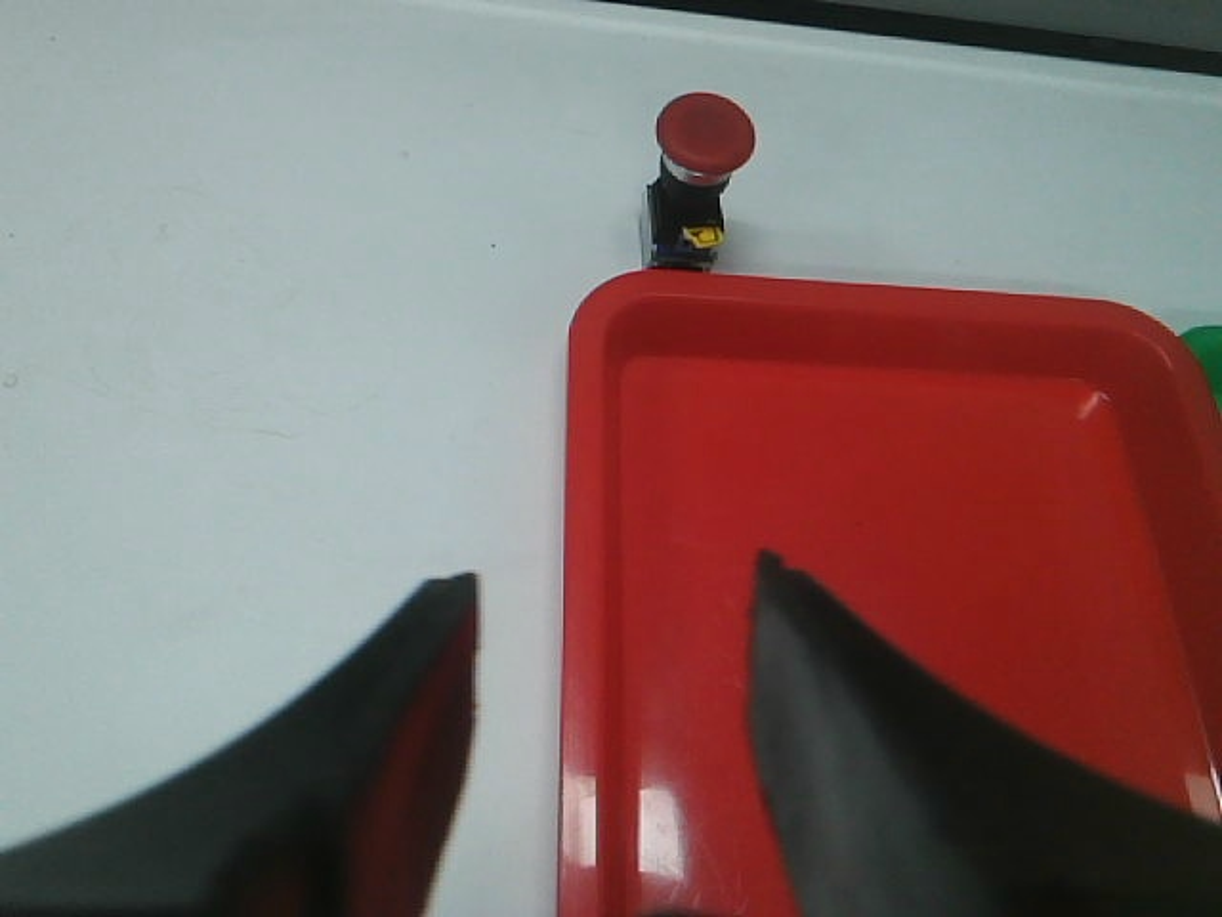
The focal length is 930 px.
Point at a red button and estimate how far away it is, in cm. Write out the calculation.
Pixel: (707, 134)
Opposite edges: (656, 123), (752, 142)
Span in the image = sqrt((752 - 656)^2 + (142 - 123)^2) = 98 px
Actual span: about 3.7 cm
Depth = focal length * actual span / span in the image = 930 * 3.7 / 98 = 35.1 cm
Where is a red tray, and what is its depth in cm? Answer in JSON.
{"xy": [990, 467], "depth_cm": 39.2}
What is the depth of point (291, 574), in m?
0.336
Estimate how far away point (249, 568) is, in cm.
33.5
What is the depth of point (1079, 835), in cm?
6.6
